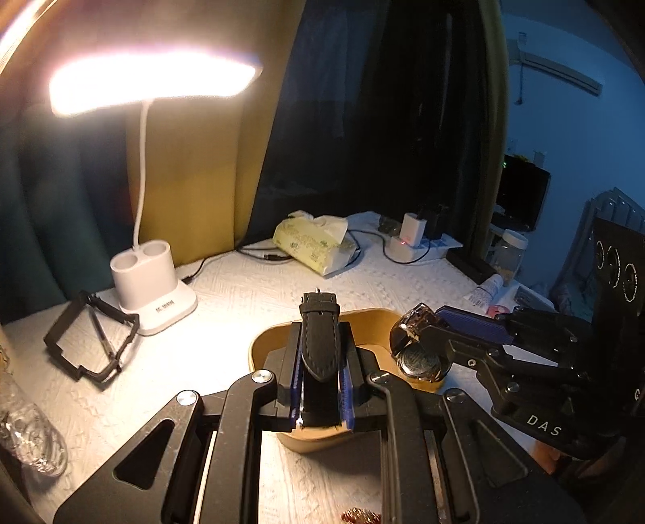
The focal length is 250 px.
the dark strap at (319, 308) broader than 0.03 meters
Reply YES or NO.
NO
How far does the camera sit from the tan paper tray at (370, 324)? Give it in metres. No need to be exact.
The estimated depth of the tan paper tray at (370, 324) from the camera is 0.26 meters.
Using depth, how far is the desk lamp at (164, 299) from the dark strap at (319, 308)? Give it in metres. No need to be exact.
A straight line from the desk lamp at (164, 299) to the dark strap at (319, 308) would be 0.27 meters long.
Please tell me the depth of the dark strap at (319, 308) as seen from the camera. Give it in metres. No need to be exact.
The distance from the camera to the dark strap at (319, 308) is 0.10 meters.
